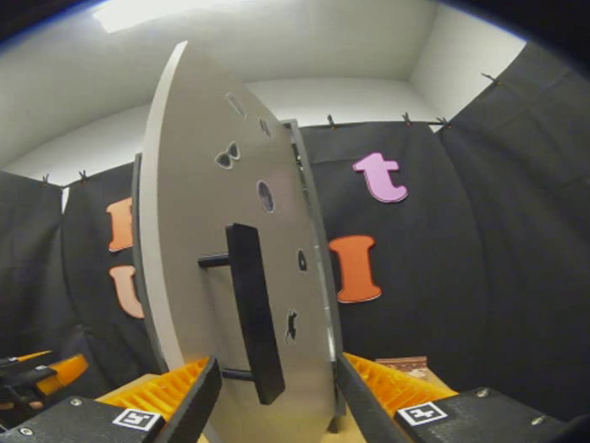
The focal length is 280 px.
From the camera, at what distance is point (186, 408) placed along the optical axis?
7.2 cm

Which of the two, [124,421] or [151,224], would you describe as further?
[151,224]

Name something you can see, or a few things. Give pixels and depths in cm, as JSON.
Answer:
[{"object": "door", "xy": [201, 224], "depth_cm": 17.6}]

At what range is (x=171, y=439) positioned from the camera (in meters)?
0.051

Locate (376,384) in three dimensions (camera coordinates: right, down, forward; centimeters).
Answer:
(3.9, 8.1, 9.6)

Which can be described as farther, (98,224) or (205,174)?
(98,224)

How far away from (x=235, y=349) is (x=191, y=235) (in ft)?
0.314

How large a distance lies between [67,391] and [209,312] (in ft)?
3.795

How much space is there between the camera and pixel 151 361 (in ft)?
2.598

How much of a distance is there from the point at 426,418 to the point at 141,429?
9.0cm

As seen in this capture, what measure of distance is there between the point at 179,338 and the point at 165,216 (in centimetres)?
7.9

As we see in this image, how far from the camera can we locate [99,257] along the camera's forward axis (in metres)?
0.889

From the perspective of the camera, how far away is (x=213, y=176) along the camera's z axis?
0.206m

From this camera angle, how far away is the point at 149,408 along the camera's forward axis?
0.065m

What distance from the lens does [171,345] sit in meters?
0.120

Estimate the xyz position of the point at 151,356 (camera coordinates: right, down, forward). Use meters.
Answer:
(-0.545, 0.568, 0.797)

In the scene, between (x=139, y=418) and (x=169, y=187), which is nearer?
(x=139, y=418)

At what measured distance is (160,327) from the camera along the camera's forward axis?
0.123 meters
